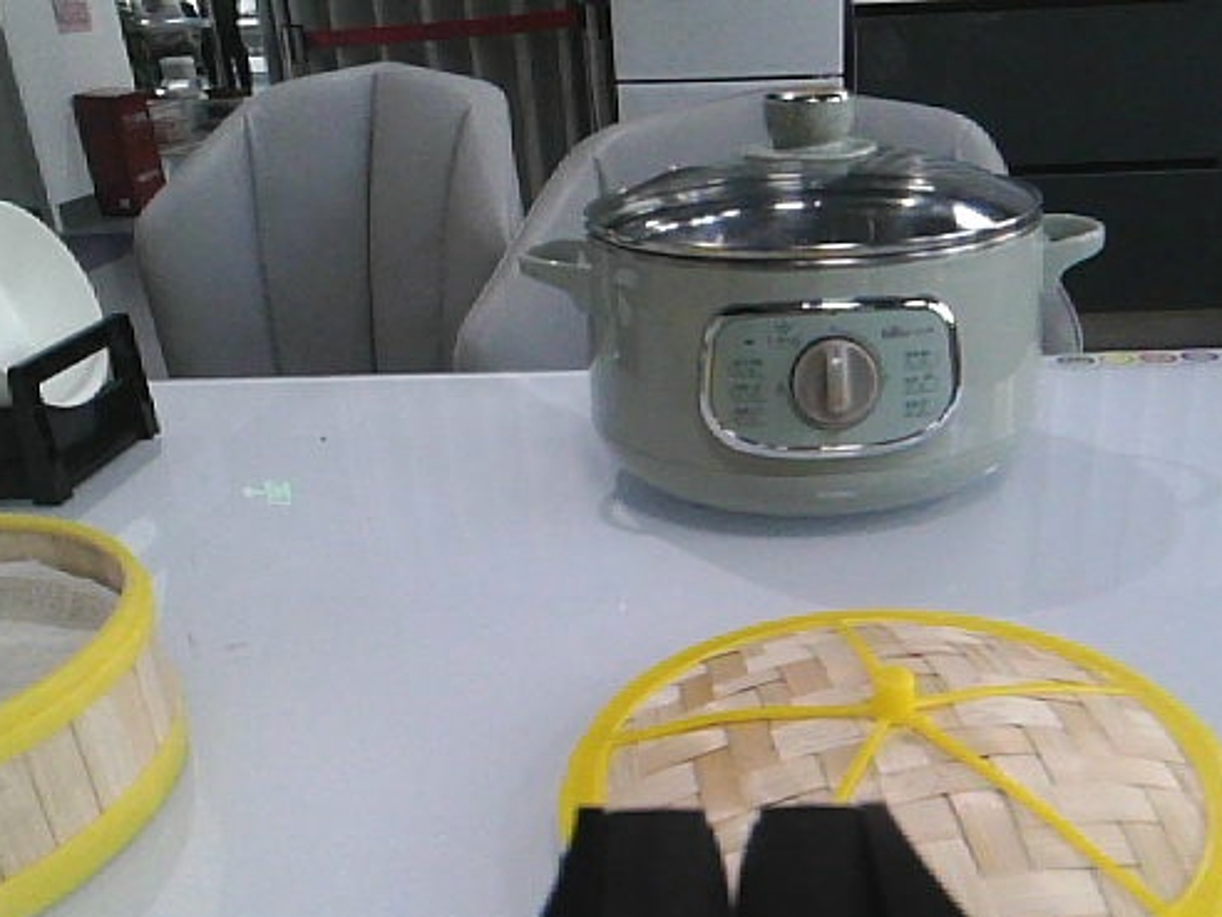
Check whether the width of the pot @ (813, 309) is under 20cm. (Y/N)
N.
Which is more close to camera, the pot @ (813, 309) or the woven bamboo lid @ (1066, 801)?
The woven bamboo lid is closest.
